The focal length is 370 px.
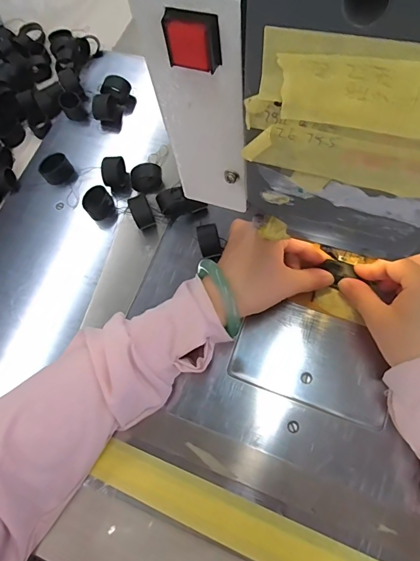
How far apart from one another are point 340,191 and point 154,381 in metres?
0.191

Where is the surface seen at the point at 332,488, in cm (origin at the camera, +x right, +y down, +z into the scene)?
(9.3, 15.7, 27.6)

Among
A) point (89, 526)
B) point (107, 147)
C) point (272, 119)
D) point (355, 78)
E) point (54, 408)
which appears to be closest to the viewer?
point (355, 78)

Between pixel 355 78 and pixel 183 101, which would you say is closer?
pixel 355 78

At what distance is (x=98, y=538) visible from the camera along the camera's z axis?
28.1cm

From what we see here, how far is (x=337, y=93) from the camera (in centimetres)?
12.8

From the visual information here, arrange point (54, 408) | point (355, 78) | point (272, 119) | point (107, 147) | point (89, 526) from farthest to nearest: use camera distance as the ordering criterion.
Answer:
1. point (107, 147)
2. point (89, 526)
3. point (54, 408)
4. point (272, 119)
5. point (355, 78)

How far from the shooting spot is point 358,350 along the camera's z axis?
12.05 inches

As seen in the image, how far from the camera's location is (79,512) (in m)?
0.288

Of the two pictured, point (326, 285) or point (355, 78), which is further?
point (326, 285)

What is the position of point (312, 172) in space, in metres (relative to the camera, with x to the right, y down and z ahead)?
(0.046, -0.048, 0.163)

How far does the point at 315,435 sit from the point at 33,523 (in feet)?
0.736

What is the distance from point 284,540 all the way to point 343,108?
0.285 meters

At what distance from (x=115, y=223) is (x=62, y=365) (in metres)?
0.167

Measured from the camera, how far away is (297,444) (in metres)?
0.291

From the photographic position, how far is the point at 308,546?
26.3cm

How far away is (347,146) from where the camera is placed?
0.143m

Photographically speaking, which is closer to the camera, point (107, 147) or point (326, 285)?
point (326, 285)

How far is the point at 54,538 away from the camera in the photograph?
0.946 ft

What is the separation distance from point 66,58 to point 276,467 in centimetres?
52.7

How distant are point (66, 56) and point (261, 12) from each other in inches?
18.04

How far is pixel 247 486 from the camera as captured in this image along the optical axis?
28.3 centimetres

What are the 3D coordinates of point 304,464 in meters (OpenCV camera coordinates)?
(0.074, 0.143, 0.285)
